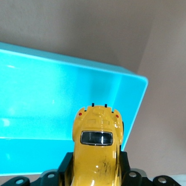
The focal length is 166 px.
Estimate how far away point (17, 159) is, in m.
0.352
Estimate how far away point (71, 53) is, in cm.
35.4
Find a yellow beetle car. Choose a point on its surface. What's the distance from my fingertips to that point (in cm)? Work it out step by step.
Where the fingertips would meet: at (95, 160), depth ≈ 16.4 cm
Yellow beetle car: at (97, 158), depth ≈ 13.3 cm
Forward = object depth - fingertip depth = 13.3 - 16.4 = -3.1 cm
Right of the fingertips ≈ 0.3 cm
Down from the fingertips ≈ -1.4 cm
Total distance = sqrt(forward^2 + right^2 + down^2) = sqrt((-3.1)^2 + 0.3^2 + (-1.4)^2) = 3.4 cm
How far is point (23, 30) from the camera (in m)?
0.310
